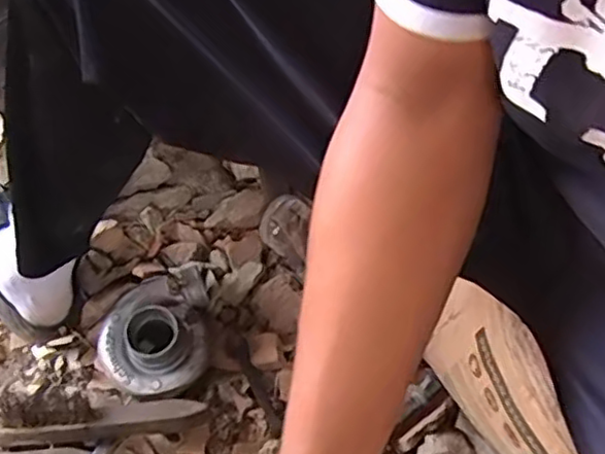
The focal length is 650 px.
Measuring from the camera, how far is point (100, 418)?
668mm

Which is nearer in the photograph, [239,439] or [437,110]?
[437,110]

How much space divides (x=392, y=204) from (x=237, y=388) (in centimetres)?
44.2

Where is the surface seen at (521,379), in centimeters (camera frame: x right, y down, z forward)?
(15.9, 11.2, 53.5)

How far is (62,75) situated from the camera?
1.573 feet

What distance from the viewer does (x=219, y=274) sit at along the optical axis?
0.81 meters

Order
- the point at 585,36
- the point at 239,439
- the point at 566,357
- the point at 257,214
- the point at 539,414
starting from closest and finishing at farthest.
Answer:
the point at 585,36
the point at 566,357
the point at 539,414
the point at 239,439
the point at 257,214

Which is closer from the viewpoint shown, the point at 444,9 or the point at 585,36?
the point at 585,36

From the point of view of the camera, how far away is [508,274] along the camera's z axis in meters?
0.44

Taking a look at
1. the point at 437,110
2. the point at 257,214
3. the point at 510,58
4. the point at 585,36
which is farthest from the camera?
the point at 257,214

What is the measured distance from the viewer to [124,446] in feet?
2.24

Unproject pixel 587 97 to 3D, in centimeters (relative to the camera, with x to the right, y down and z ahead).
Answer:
(11.3, -5.4, 28.4)

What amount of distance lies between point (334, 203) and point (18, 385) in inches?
20.86

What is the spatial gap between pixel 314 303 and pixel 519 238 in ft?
0.47

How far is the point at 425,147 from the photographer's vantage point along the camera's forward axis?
0.36 metres

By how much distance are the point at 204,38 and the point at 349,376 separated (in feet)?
0.80

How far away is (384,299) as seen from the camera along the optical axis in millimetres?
369

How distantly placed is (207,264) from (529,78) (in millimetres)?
582

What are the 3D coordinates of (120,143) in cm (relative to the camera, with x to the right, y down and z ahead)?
(-15.7, -7.2, 53.8)

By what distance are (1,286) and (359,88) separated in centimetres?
51.2

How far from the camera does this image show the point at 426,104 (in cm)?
35.3

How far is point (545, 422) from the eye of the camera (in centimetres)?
52.1

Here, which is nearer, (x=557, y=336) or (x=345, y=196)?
(x=345, y=196)
